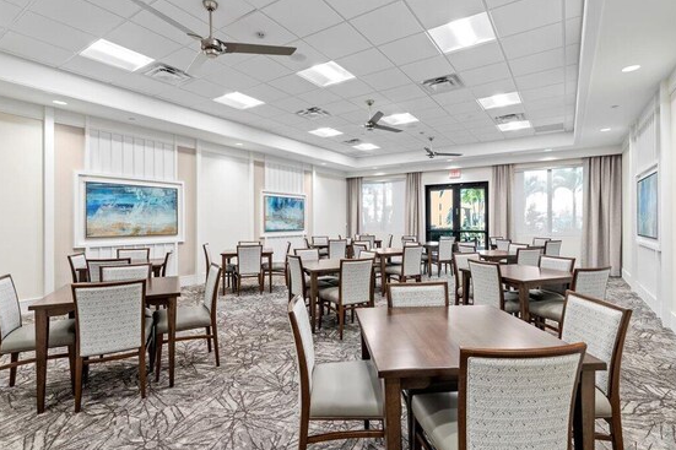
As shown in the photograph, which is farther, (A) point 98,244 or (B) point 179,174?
(B) point 179,174

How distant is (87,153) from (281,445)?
5.85 meters

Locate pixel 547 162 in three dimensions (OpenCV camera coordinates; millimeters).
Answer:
(5275, -1573, 8932)

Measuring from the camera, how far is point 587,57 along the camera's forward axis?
3.63 metres

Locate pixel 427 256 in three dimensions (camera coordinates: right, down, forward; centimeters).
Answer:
(195, 69, 782)

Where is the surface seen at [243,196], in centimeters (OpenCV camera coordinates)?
(-219, -66, 848)

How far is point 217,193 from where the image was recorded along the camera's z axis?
315 inches

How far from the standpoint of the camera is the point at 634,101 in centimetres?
487

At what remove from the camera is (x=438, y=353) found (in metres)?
1.52

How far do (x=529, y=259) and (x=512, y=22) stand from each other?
3089 mm

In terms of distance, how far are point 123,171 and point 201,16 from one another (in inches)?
154

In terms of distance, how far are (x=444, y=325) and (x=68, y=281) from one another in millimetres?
6127

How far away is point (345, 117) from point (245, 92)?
1955mm

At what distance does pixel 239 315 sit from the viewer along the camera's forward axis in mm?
4901

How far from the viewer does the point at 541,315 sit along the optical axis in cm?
319

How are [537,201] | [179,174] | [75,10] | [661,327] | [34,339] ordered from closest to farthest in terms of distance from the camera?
1. [34,339]
2. [75,10]
3. [661,327]
4. [179,174]
5. [537,201]

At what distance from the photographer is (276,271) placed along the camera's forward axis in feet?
22.6

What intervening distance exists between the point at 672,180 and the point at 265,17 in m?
4.75

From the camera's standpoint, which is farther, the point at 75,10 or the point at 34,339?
the point at 75,10

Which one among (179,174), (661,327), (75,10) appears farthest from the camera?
(179,174)

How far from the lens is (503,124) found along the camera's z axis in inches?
285

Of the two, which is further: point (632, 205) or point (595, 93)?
point (632, 205)

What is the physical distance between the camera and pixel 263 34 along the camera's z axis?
386 cm
